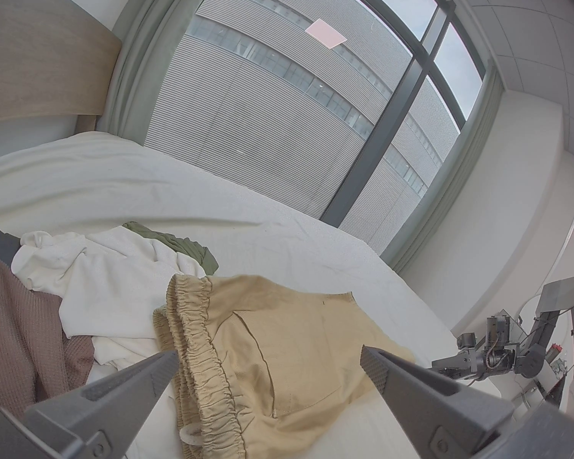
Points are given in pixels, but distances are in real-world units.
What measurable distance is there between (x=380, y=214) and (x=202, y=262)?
1.65 metres

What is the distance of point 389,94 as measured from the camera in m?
1.28

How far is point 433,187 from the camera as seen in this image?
154.7 cm

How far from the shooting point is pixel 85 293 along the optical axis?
0.12m

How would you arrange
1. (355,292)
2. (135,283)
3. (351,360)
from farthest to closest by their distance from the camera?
(355,292) → (351,360) → (135,283)

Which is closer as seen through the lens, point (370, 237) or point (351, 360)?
point (351, 360)

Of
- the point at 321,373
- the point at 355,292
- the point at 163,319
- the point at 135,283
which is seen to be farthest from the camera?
the point at 355,292

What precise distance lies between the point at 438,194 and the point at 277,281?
6.160ft

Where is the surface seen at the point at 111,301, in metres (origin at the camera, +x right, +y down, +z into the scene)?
(-0.160, 0.062, 0.130)

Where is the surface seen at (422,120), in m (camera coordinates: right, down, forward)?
(1.106, -0.900, 1.356)

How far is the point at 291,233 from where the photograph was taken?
72.5 cm

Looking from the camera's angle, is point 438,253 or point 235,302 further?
point 438,253

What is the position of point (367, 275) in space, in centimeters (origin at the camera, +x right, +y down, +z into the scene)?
(34.9, 18.9, 80.6)

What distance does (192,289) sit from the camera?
0.14 m

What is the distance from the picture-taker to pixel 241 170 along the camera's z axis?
1168 mm

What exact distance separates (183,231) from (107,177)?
0.906 feet

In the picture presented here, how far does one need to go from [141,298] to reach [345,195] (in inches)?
57.03

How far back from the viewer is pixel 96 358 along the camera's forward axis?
0.09 meters

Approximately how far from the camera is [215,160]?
3.551 ft

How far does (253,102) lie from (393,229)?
1569mm

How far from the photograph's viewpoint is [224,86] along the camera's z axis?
931mm

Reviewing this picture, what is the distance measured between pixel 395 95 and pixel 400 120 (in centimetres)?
23.4

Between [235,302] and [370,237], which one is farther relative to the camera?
[370,237]
